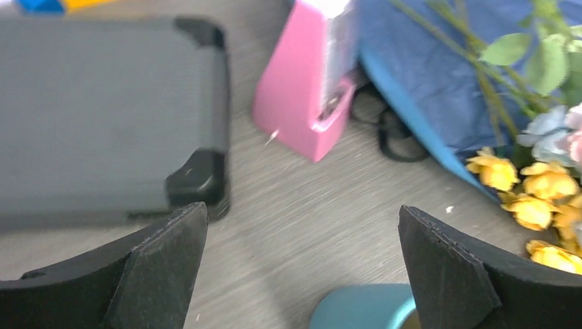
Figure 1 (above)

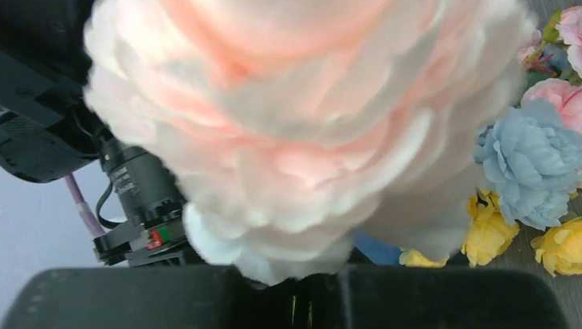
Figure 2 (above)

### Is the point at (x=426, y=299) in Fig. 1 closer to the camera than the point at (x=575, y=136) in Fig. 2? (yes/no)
yes

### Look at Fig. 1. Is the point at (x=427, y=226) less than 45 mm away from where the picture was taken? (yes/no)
no

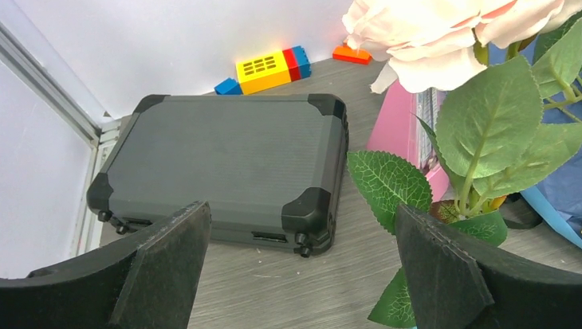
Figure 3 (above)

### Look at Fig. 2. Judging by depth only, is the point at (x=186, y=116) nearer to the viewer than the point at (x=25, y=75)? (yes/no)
yes

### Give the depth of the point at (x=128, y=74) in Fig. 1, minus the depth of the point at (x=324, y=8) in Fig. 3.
-307 mm

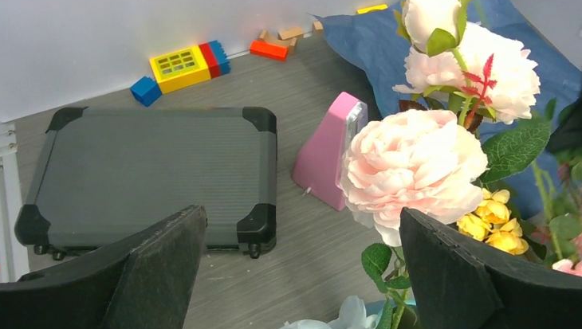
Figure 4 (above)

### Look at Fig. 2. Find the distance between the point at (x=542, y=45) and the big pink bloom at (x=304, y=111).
338 mm

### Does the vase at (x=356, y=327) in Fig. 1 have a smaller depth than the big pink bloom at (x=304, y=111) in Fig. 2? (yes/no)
no

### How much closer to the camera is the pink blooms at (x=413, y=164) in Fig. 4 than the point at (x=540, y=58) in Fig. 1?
119 mm

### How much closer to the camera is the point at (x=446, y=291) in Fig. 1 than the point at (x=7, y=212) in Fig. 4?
482 mm

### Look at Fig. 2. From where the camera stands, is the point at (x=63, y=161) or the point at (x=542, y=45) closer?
the point at (x=63, y=161)

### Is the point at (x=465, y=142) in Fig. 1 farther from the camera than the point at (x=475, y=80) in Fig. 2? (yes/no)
yes

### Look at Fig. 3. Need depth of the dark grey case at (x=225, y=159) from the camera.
456 mm

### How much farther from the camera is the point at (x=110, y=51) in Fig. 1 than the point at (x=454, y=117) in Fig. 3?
226 mm

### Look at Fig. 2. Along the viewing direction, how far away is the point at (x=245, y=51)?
62 mm

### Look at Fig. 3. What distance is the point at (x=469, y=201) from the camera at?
147 mm

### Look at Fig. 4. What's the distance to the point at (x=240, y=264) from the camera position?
528 mm

